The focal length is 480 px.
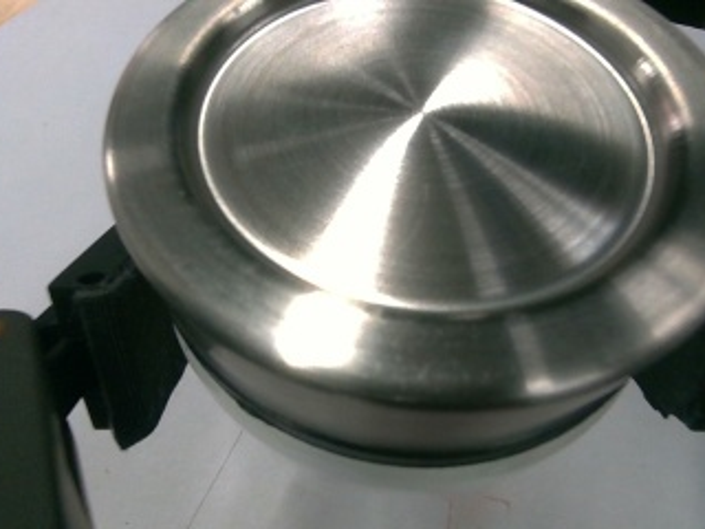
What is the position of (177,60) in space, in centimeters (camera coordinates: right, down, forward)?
(-3.0, -3.5, 8.1)

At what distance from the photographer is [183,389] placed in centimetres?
20.5

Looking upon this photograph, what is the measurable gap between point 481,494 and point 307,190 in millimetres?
164

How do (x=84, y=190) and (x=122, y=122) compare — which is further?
(x=84, y=190)

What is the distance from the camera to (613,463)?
0.640 feet

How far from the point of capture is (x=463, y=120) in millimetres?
77

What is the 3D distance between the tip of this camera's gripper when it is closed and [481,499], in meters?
0.13

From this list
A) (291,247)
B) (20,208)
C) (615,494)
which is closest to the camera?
(291,247)

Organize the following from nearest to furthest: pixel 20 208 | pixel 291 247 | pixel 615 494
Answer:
pixel 291 247 → pixel 615 494 → pixel 20 208

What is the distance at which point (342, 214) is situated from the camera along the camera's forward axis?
0.07 metres

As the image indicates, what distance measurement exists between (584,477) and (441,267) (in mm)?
174

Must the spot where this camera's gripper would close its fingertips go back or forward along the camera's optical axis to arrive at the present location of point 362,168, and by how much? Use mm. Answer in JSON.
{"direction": "back", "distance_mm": 34}

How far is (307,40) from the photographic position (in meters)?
0.09

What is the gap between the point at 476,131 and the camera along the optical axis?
76mm

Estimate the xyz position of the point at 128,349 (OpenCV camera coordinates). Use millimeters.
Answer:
(-36, 14, 77)

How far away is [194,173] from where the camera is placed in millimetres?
72

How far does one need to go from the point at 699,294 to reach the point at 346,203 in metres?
0.05

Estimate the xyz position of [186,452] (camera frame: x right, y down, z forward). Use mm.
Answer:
(-66, 75, 192)

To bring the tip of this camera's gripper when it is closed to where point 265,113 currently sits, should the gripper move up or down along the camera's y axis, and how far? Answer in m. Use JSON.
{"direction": "up", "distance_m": 0.020}

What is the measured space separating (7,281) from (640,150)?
10.35 inches

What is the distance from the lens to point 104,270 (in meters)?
0.08

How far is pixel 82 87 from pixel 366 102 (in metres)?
0.30

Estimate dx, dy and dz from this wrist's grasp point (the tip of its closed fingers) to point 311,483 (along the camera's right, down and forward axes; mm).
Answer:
(-23, 90, 79)

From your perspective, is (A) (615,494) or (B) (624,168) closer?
(B) (624,168)

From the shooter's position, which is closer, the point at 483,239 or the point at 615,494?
the point at 483,239

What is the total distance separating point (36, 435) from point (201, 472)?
5.85 inches

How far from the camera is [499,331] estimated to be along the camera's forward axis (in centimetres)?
6.0
